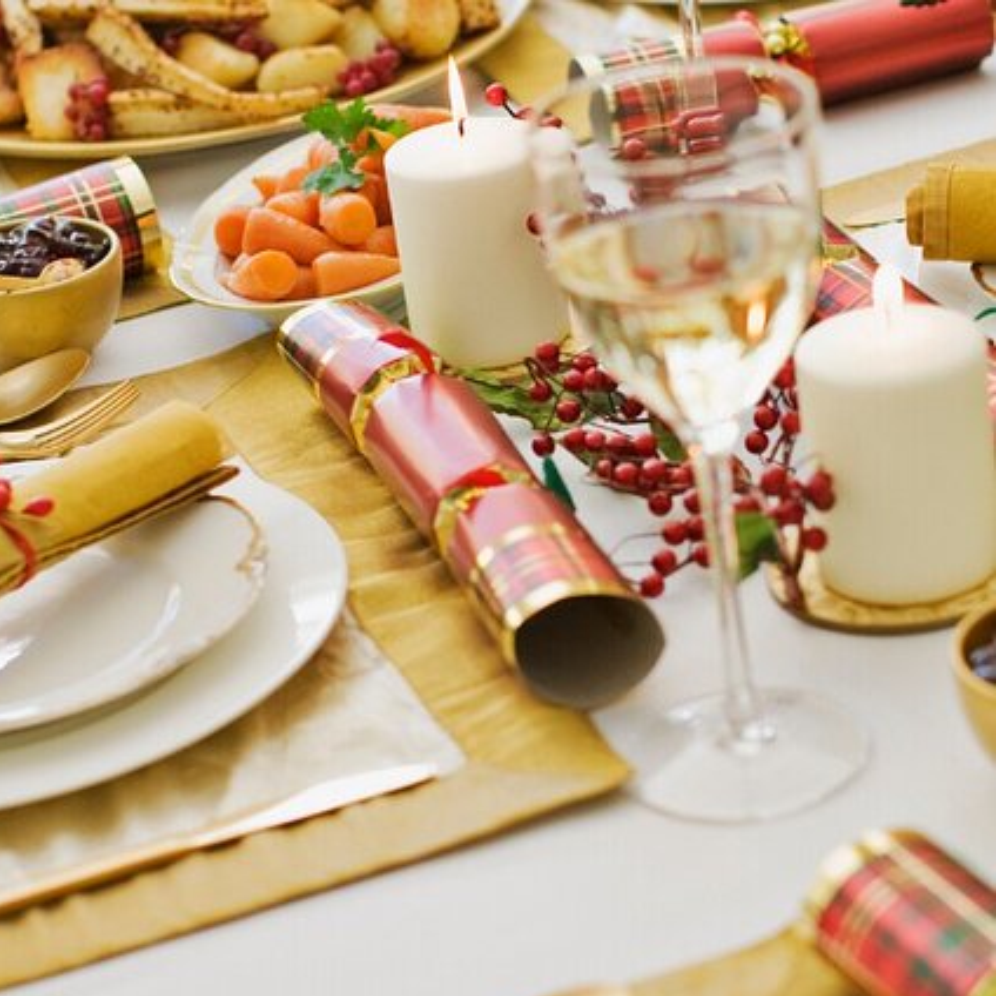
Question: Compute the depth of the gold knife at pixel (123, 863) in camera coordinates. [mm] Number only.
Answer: 1076

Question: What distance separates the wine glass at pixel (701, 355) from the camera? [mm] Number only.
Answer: 1008

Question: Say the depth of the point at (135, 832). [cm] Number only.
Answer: 109.9

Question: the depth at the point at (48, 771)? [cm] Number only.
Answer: 111.4

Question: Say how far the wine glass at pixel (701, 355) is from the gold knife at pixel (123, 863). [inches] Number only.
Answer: 10.0

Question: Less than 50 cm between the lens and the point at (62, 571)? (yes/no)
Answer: No

